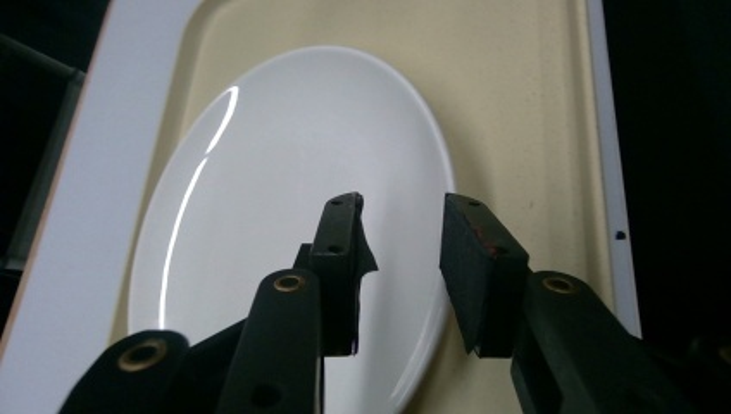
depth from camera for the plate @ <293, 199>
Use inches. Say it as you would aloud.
seven inches

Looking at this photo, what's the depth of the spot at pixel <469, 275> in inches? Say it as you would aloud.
three inches

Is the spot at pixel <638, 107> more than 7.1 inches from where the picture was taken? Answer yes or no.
no

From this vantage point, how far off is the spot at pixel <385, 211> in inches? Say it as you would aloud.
six inches

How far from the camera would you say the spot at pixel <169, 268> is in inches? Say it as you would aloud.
nine inches

